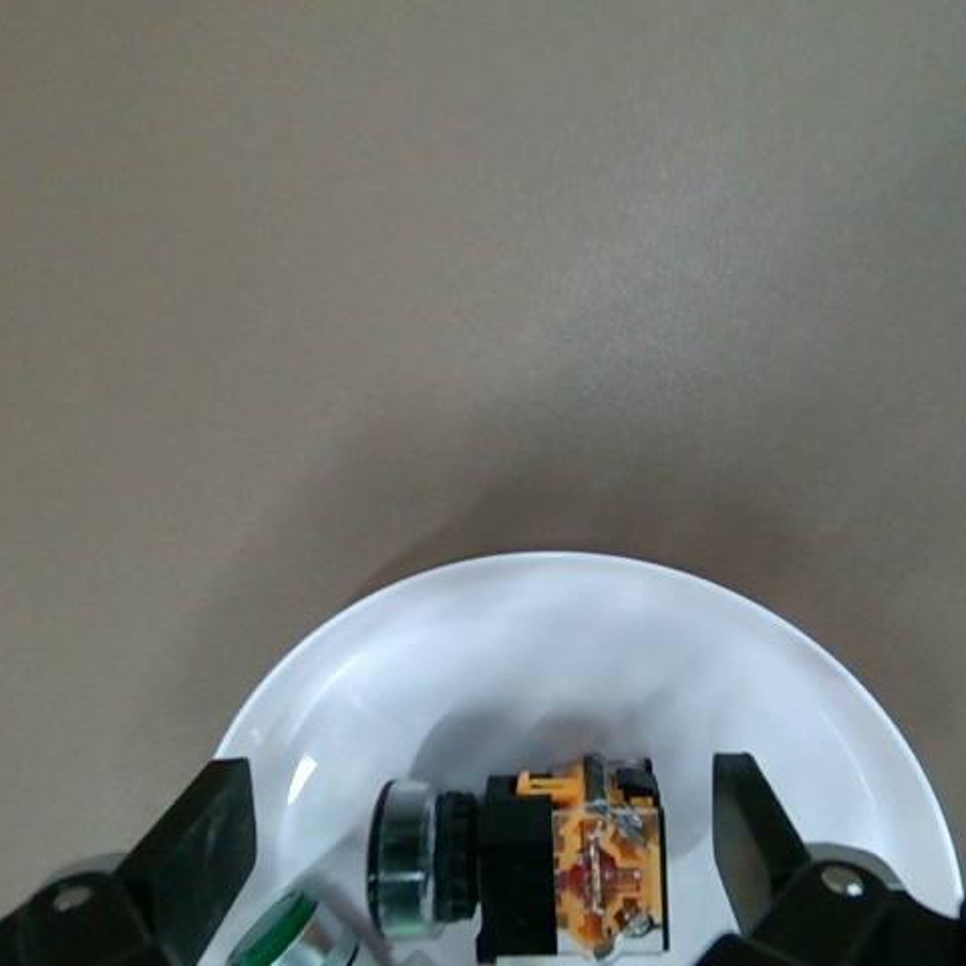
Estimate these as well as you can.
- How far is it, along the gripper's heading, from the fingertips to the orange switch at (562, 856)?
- About 0.4 in along the axis.
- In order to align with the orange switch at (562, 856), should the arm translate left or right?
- I'm going with right.
